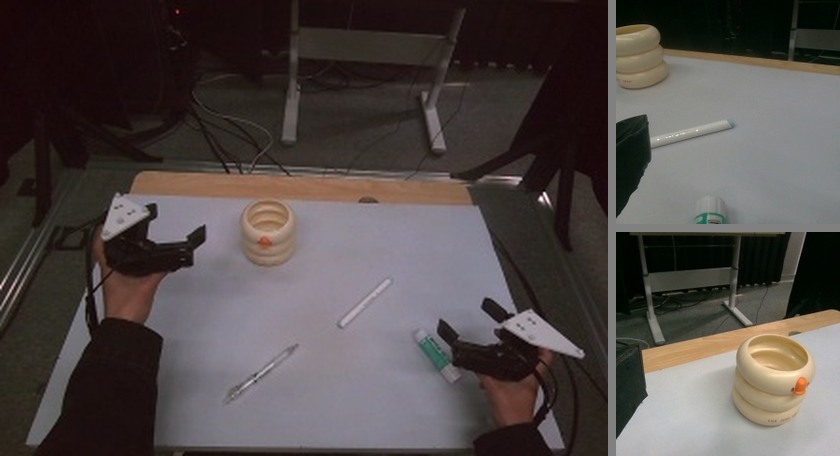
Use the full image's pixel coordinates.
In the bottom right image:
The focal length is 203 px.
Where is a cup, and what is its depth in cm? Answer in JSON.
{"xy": [774, 380], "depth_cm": 23.2}
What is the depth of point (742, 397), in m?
0.28
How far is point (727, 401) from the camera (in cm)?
31.4
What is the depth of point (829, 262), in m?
1.17
